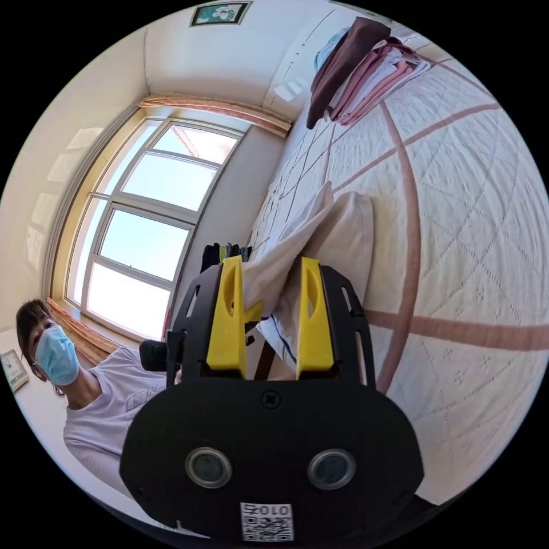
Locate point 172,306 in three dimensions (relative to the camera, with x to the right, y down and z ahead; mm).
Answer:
(-937, 240, 1276)

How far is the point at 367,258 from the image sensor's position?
5.29 inches

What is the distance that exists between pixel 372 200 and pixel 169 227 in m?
1.752

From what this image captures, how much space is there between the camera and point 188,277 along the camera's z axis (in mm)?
1309

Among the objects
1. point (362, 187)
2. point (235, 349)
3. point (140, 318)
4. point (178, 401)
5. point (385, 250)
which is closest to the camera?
point (178, 401)

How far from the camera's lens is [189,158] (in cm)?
134.1

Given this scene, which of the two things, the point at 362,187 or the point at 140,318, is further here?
the point at 140,318

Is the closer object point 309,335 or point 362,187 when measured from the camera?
point 309,335

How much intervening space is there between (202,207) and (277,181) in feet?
2.657

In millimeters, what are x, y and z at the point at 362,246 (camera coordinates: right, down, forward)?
(82, -32, 136)

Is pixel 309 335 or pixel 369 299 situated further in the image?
pixel 369 299

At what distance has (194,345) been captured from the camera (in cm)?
6.5

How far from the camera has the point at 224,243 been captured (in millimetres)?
1367

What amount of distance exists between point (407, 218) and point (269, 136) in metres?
2.098

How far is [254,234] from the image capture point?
1.127 metres

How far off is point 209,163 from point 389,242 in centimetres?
199.6

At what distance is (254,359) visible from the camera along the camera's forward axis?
5.086ft

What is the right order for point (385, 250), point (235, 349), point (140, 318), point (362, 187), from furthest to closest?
point (140, 318)
point (362, 187)
point (385, 250)
point (235, 349)

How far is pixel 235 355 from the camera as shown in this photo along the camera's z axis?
0.062 metres

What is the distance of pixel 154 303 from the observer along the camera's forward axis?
4.388 feet

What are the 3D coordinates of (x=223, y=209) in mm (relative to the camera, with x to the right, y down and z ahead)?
(-481, -665, 1361)

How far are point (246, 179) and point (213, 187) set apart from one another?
337mm

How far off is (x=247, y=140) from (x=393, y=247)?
80.92 inches
